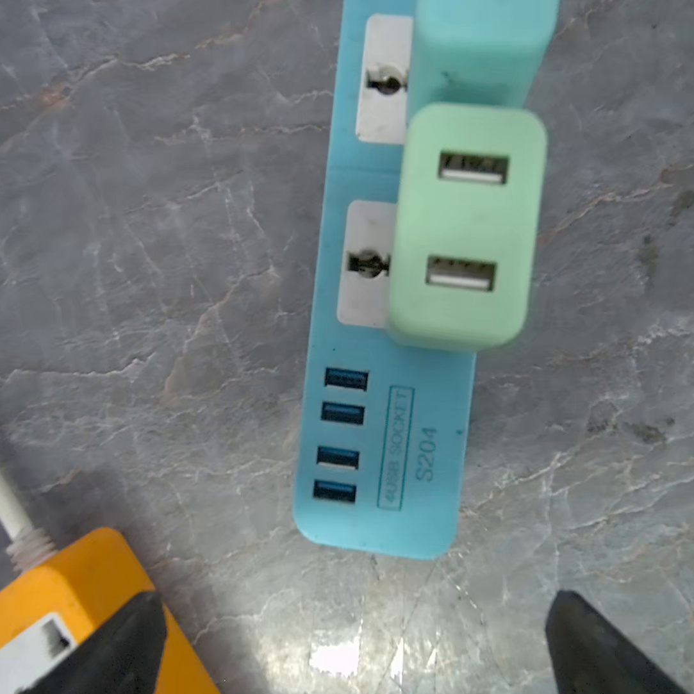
- Is a rightward sweep from the image centre the one that risks meeting the green plug?
- Yes.
- A shout from the camera bounces off each object. Which of the green plug or the blue strip sends its echo back quicker?
- The green plug.
